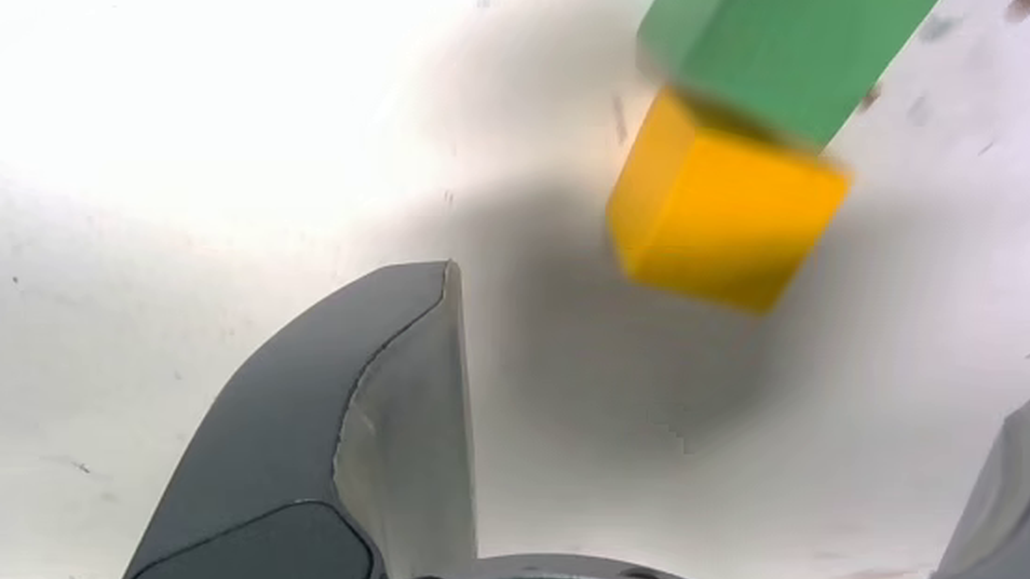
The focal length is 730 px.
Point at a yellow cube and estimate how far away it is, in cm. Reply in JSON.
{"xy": [719, 209], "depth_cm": 16.7}
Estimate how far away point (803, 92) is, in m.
0.16
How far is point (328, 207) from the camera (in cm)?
21.4
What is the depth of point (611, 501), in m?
0.28
